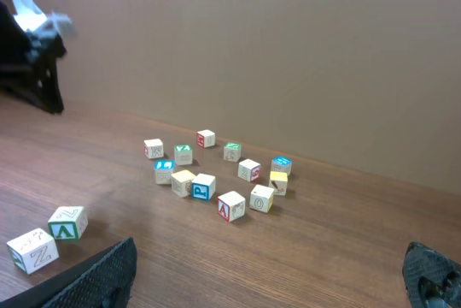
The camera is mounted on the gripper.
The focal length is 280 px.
Does the TCP fall short of the blue-edged cube near column 203, row 183 after 0.2 meters along its heading? Write 1 for yes and 0 for no.
1
So is the numeral cube near column 32, row 248 left of the fingers, or right of them?
left
How far do I need to slide sideways to line up with the blue-edged cube near column 203, row 183, in m?
left: 0.107 meters
How far sideways must you move the gripper to be aligned with the cream cube near column 260, row 202, in m?
left: 0.017 meters
Is the cream cube near column 260, row 202 beyond where the jaws end up after a 0.46 meters advance along their pointing direction? Write 1 for yes and 0 for no.
0
What's the approach-axis offset to the numeral cube near column 32, row 248 from the fingertips, in m?
0.144 meters
